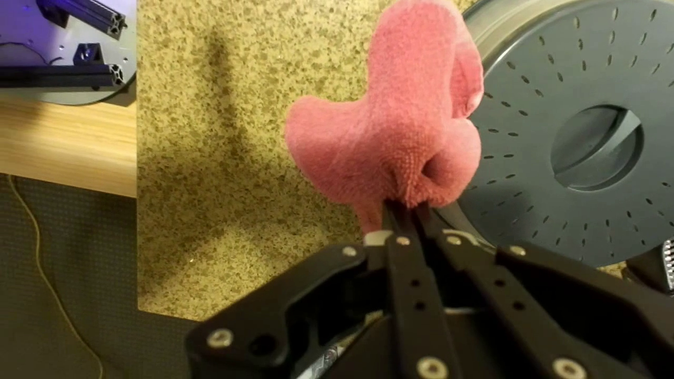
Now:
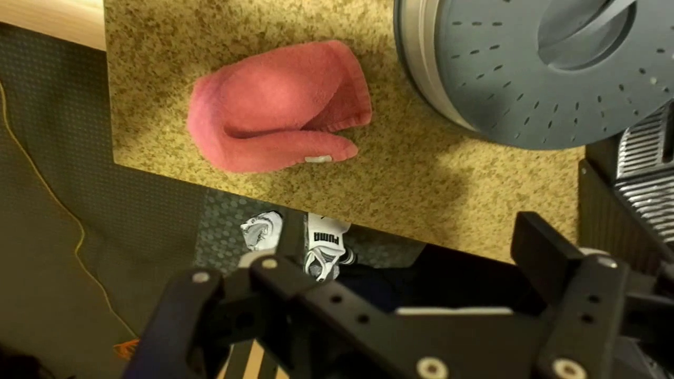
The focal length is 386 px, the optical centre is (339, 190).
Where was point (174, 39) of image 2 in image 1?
[199, 189]
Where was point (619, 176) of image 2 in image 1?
[671, 287]
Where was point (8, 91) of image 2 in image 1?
[43, 232]
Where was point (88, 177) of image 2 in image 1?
[110, 309]
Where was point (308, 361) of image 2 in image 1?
on the gripper
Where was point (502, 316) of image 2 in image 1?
on the gripper
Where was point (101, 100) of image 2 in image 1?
[128, 232]
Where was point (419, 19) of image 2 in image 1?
hidden
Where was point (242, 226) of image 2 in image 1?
hidden
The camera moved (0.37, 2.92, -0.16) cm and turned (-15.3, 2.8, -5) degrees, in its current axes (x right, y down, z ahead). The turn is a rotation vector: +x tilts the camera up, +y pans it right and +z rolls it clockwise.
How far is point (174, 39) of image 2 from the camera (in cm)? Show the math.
Same point in image 1: (199, 189)
Lens distortion: small
With the camera's turn undone = (199, 189) rotated by (15.3, -2.8, 5) degrees = (176, 68)
Shift in y = 68 - 39 = 29 px
Pixels from centre = 68 - 190 = -122 px
Depth = (focal length * move down - pixels from centre * move ahead) / shift = (386 * 2.92 - (-122) * (-0.16)) / 29 = (1127.12 - 19.52) / 29 = 1107.6 / 29 = 38.2 cm
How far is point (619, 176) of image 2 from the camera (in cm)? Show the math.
Same point in image 1: (671, 287)
Lens distortion: small
With the camera's turn undone = (671, 287) rotated by (15.3, -2.8, 5) degrees = (623, 206)
Shift in y = 206 - 176 = 30 px
Pixels from centre = 206 - 190 = 16 px
Depth = (focal length * move down - pixels from centre * move ahead) / shift = (386 * 2.92 - 16 * (-0.16)) / 30 = (1127.12 - (-2.56)) / 30 = 1129.68 / 30 = 37.7 cm
